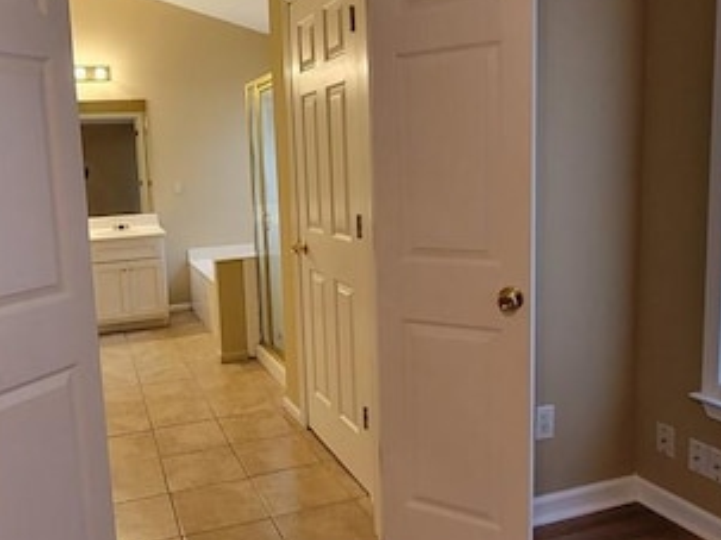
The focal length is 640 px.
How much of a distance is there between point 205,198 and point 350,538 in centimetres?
397

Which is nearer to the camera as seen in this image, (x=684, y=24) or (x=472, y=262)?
(x=472, y=262)

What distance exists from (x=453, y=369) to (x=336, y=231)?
2.85 ft

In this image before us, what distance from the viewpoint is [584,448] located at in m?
2.58

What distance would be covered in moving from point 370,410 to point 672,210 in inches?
50.6

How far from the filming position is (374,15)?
1.90 meters

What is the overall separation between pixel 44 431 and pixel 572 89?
199cm

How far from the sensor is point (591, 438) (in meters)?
2.59

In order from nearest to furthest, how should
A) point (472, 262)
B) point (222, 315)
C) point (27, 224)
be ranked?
point (27, 224), point (472, 262), point (222, 315)

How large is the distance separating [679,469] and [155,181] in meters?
4.44

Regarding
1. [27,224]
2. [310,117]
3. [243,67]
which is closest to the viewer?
[27,224]

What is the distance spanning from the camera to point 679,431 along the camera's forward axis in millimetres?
2507

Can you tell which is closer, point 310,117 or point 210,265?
point 310,117

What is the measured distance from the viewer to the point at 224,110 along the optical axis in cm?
570

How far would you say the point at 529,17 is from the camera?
5.62 feet

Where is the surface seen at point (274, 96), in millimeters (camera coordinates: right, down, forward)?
(-451, -885, 3183)

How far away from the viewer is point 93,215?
5.35 meters

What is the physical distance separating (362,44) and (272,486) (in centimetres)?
182

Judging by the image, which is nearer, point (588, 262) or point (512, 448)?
point (512, 448)

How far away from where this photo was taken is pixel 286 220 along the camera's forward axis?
3.26 m

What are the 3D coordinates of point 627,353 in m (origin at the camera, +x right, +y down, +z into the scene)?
(0.95, 0.30, 2.60)

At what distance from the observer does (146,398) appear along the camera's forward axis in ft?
12.2

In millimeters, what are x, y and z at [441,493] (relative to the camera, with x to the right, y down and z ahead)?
(227, 685, 2109)
